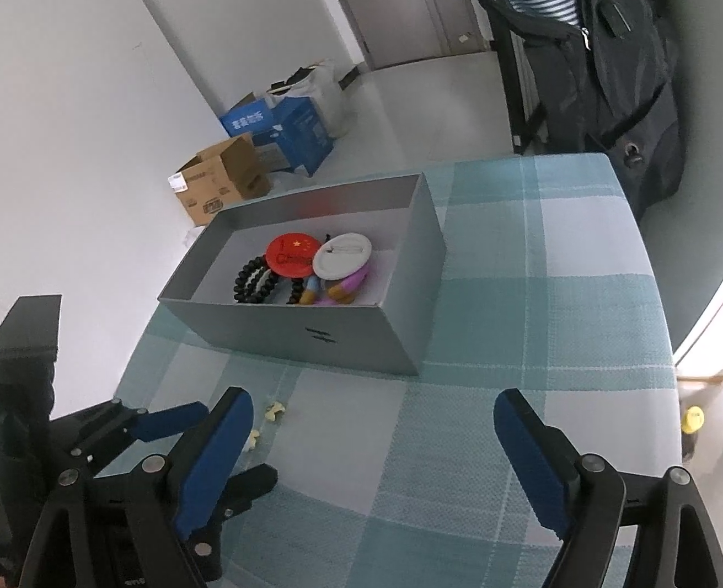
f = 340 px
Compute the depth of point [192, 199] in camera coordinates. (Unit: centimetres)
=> about 98.0 cm
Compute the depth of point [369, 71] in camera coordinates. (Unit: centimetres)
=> about 212.2 cm
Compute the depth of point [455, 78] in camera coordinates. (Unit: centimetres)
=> about 152.4 cm
